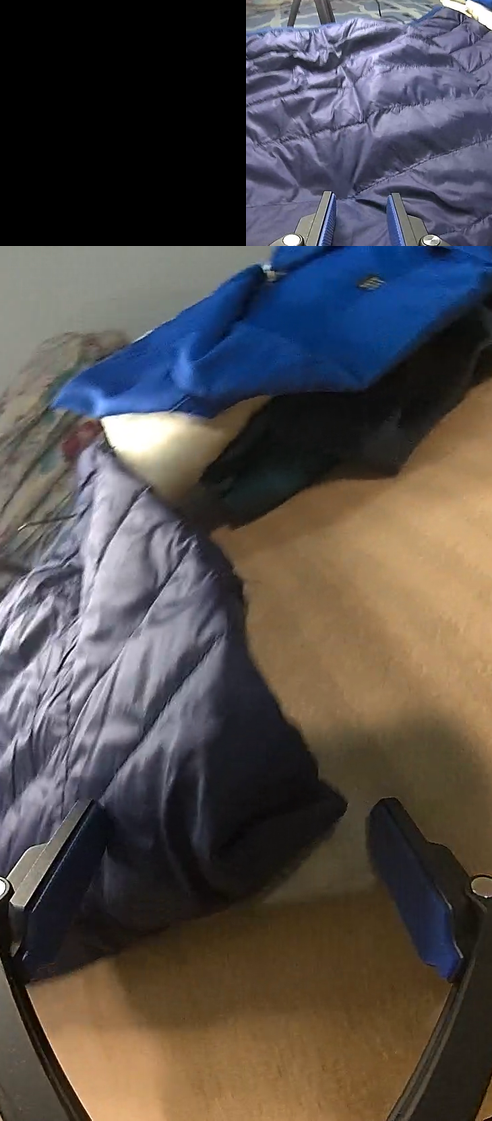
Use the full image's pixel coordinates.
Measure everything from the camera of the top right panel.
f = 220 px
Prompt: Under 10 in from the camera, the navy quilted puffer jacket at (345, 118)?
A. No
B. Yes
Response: B.

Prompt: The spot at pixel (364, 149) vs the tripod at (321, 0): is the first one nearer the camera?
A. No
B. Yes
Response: B.

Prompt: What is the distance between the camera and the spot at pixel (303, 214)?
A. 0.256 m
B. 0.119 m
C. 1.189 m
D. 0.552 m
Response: B.

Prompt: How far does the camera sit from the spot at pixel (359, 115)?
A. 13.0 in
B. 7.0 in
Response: B.

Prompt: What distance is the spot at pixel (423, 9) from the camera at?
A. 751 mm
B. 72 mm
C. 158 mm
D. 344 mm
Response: A.

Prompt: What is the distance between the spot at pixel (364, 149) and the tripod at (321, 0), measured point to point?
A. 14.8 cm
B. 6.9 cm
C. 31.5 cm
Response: C.

